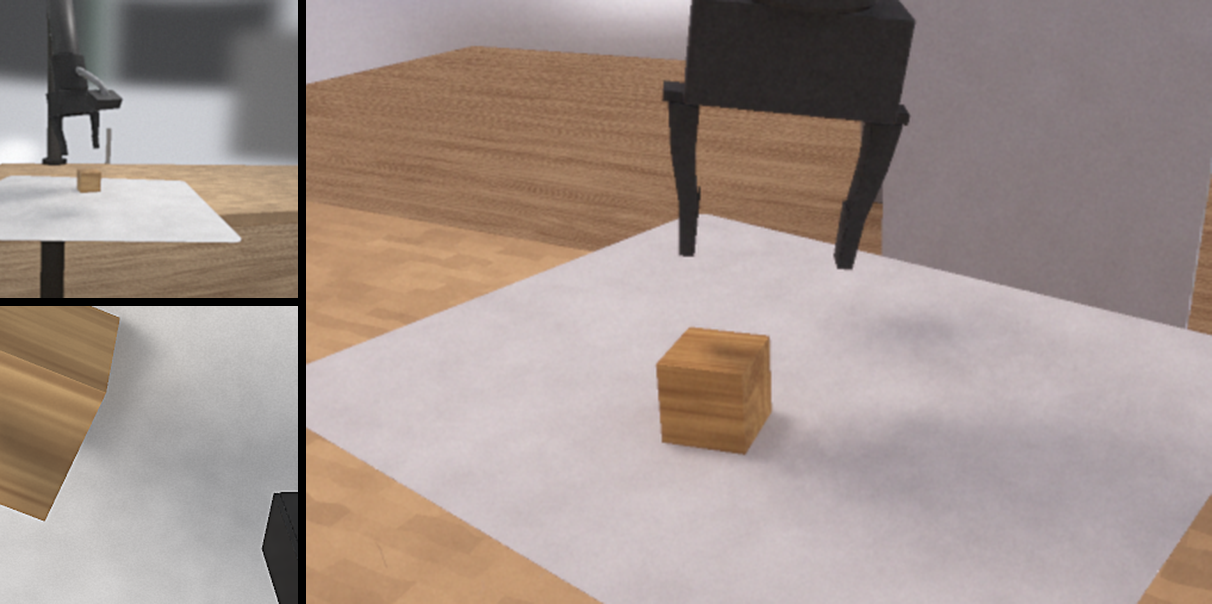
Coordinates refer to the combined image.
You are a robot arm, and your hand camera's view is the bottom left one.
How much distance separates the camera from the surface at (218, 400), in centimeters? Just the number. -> 22.9
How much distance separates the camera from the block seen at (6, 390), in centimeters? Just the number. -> 17.4
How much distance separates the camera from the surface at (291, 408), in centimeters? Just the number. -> 23.0
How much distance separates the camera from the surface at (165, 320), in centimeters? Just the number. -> 21.3
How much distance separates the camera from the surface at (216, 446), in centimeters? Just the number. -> 23.9
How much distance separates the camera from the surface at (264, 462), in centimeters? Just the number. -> 24.2
